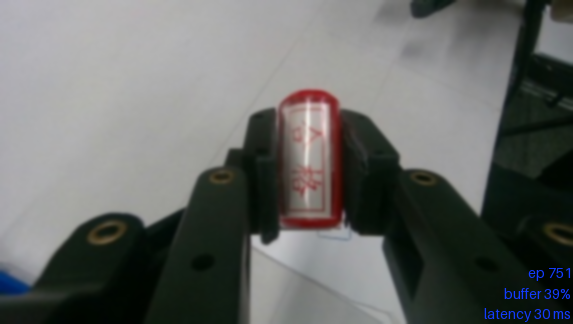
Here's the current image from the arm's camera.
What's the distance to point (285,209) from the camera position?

3.9 inches.

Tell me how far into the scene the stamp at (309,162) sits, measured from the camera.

3.9 inches.

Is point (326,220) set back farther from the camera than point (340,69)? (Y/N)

N.

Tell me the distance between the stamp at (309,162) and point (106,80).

9.1 inches.

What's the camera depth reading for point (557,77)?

24.5 inches.

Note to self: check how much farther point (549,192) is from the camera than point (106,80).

3.9 inches.

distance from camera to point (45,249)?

7.5 inches.

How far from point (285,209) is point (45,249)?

7.3 inches.

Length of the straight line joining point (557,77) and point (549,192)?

17.3 inches.

